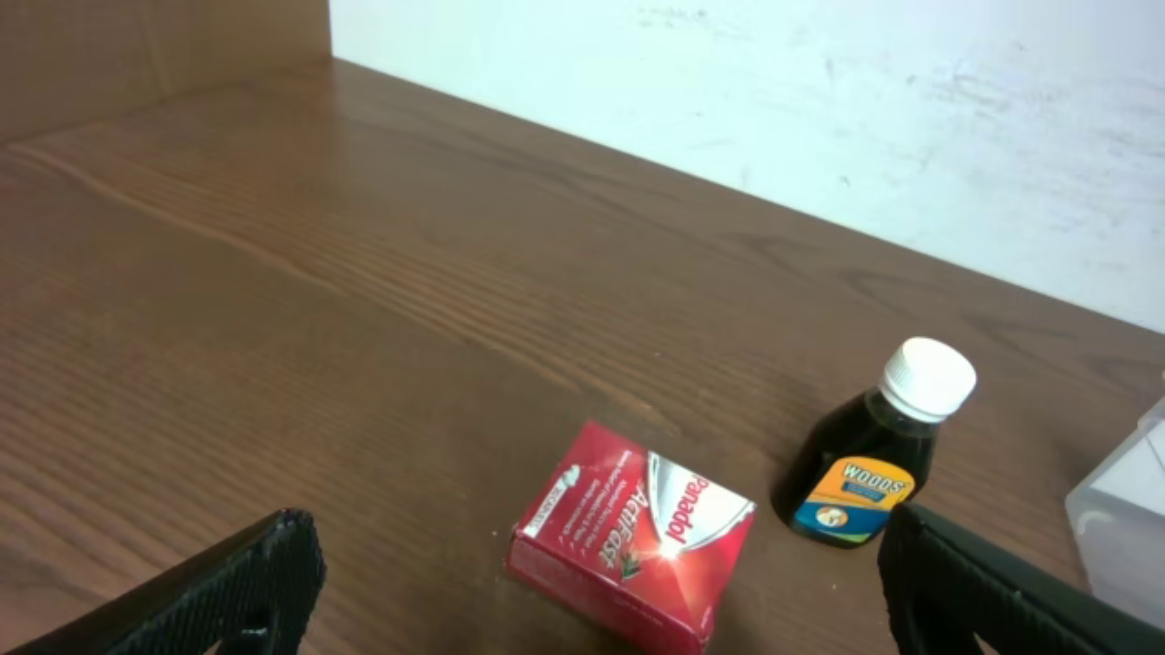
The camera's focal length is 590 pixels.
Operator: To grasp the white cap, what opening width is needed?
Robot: Around 1.2 inches
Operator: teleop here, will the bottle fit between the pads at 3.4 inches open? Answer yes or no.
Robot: Yes
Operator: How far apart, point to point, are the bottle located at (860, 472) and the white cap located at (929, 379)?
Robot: Around 2.1 inches
